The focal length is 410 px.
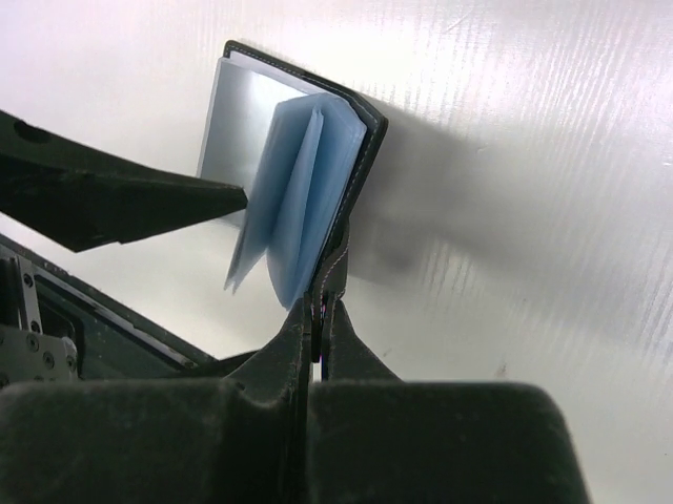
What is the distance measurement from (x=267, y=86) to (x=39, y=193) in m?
0.121

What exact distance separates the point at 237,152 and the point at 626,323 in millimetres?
205

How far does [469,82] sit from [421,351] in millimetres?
134

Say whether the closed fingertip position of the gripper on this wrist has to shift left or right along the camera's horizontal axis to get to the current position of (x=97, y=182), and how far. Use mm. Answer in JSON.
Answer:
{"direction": "left", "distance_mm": 75}

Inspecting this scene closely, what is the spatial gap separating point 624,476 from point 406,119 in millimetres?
189

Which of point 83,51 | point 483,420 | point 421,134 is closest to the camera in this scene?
point 483,420

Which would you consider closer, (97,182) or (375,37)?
(97,182)

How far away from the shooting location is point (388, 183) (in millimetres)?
208

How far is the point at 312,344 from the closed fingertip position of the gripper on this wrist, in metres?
0.046

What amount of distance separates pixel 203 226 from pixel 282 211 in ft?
0.428

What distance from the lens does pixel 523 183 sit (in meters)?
0.176

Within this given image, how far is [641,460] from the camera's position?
17.6 centimetres

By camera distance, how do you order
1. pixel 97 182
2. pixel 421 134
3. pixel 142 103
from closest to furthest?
pixel 97 182
pixel 421 134
pixel 142 103

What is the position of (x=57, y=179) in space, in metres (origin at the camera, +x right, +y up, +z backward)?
(-0.090, 0.024, -0.130)

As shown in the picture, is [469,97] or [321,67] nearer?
[469,97]

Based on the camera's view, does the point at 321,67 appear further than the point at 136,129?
No

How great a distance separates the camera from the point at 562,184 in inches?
6.62

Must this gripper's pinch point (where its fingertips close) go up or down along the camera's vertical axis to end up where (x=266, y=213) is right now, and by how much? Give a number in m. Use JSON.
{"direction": "up", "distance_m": 0.037}

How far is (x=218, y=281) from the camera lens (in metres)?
0.294

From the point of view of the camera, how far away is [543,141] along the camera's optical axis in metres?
0.168

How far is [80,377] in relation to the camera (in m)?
0.448

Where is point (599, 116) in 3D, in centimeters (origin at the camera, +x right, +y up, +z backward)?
(10.0, 5.3, -15.6)

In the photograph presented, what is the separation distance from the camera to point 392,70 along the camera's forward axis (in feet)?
0.638

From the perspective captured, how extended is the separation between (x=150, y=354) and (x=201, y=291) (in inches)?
4.25

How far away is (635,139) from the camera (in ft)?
0.500

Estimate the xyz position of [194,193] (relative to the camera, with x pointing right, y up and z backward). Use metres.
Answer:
(-0.058, 0.024, -0.164)

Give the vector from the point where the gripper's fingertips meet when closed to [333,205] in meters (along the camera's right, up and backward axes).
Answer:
(0.004, 0.038, -0.006)
